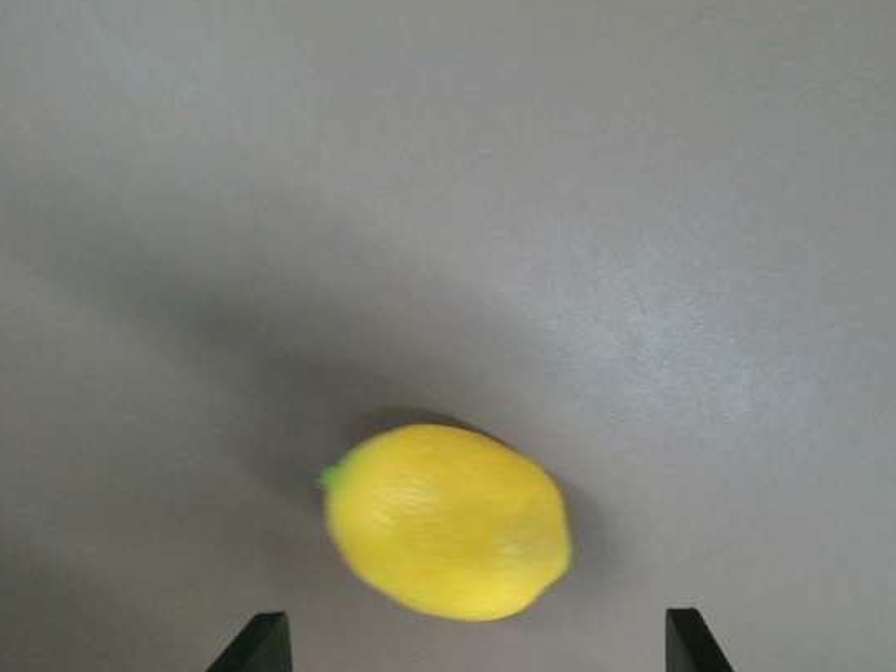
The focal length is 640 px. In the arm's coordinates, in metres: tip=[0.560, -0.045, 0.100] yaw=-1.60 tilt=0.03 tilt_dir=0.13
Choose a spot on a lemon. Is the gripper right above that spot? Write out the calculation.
Lemon: pixel (446, 520)
Where the gripper would land: (487, 562)
Offset right in the image ~ -0.013 m
Offset up in the image ~ 0.014 m
Image right, in the arm's axes = (cos(yaw), sin(yaw)) = (cos(-1.60), sin(-1.60)) = (-0.029, -1.000)
Image up, in the arm's axes = (-sin(yaw), cos(yaw)) = (1.000, -0.029)
Move = offset right * image right + offset up * image up = -0.013 * (-0.029, -1.000) + 0.014 * (1.000, -0.029) = (0.014, 0.013) m
Goal = tip + move = (0.560, -0.045) + (0.014, 0.013) = (0.574, -0.032) m
Length of the move = sqrt(0.014**2 + 0.013**2) = 0.019 m
Lined up (within 0.02 m)? 0.019 < 0.02, so yes
